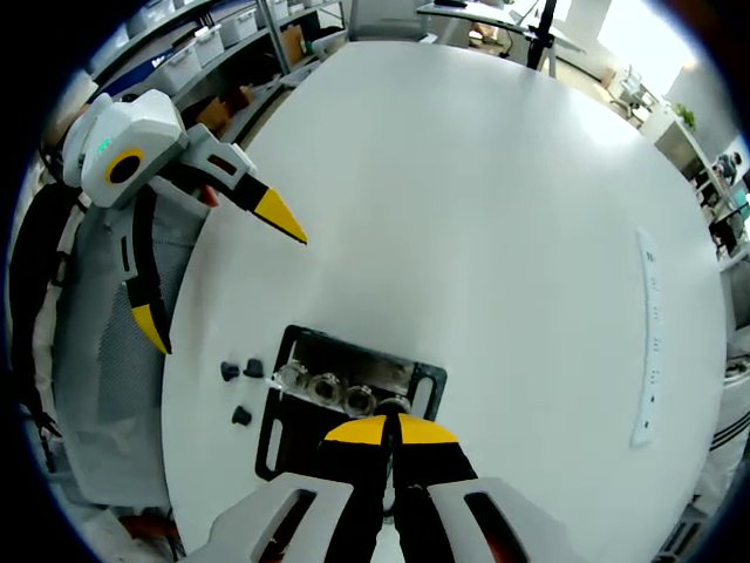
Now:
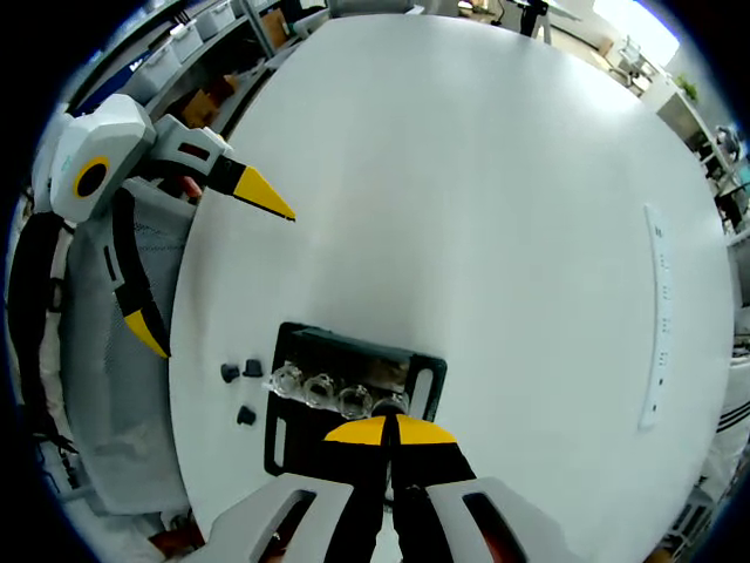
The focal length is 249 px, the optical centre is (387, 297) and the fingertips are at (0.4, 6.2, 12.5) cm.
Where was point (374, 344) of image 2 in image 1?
[376, 350]
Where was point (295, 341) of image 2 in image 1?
[301, 343]
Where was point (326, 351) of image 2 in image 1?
[332, 352]
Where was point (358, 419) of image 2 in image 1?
[359, 418]
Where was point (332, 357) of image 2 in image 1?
[336, 359]
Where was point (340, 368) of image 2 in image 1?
[344, 370]
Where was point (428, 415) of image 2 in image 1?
[429, 417]
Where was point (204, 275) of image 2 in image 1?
[211, 274]
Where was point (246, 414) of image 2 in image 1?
[242, 414]
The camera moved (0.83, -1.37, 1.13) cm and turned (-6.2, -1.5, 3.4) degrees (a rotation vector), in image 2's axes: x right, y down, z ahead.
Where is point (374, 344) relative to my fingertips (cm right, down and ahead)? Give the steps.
Same point in image 1: (376, 350)
Lens distortion: small
Without the rotation = (376, 350) rotated by (6.2, 1.5, -3.4) degrees = (385, 323)
Parallax in y = 323 - 344 = -21 px
Pixels from centre = 323 - 297 = 26 px
Depth = (focal length * move down - pixels from centre * move ahead) / parallax = (249 * (-1.37) - 26 * 1.13) / (-21) = (-341.13 - 29.38) / (-21) = -370.51 / (-21) = 17.6 cm
Right of the camera = (x - centre x) * depth / focal length = (374 - 387) * 17.6 / 249 = -0.9 cm
Down from the camera = (y - centre y) * depth / focal length = (344 - 297) * 17.6 / 249 = 3.3 cm
From the fingertips = (right, down, depth) - fingertips = (-0.9, 3.3, 17.6) - (0.4, 6.2, 12.5) = (-1.3, -2.9, 5.1) cm
Would the fingertips close on that exact spot? no
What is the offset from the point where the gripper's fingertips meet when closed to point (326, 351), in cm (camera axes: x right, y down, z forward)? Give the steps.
Same point in image 1: (332, 352)
Lens distortion: small
Without the rotation = (332, 352) rotated by (6.2, 1.5, -3.4) degrees = (342, 327)
Parallax in y = 327 - 351 = -24 px
Pixels from centre = 327 - 297 = 30 px
Depth = (focal length * move down - pixels from centre * move ahead) / parallax = (249 * (-1.37) - 30 * 1.13) / (-24) = (-341.13 - 33.9) / (-24) = -375.03 / (-24) = 15.6 cm
Right of the camera ~ -4.0 cm
Down from the camera ~ 3.5 cm
From the fingertips = (right, down, depth) - fingertips = (-4.0, 3.5, 15.6) - (0.4, 6.2, 12.5) = (-4.4, -2.7, 3.1) cm
Would the fingertips close on that exact spot? no
